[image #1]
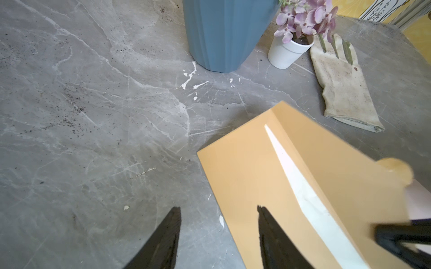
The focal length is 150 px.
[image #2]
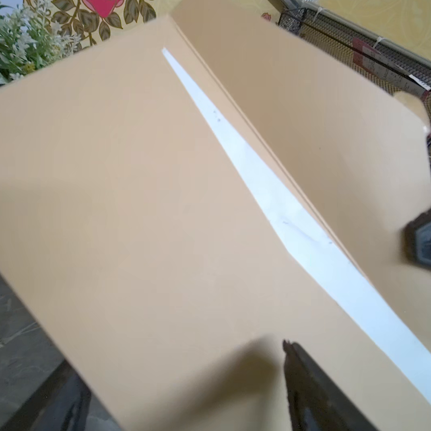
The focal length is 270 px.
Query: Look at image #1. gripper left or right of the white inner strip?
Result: Left.
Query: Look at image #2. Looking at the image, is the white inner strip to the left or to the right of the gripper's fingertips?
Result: Right.
